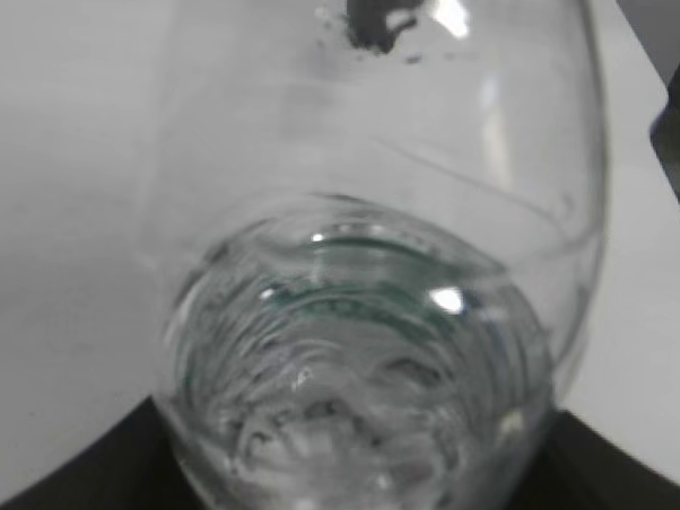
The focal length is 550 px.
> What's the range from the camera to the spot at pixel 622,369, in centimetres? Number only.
19.0
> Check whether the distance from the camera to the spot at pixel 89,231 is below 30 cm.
yes
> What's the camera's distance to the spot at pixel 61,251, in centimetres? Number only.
20.6
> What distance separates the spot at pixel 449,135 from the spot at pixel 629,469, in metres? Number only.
0.225
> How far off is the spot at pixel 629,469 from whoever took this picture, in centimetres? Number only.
7.8
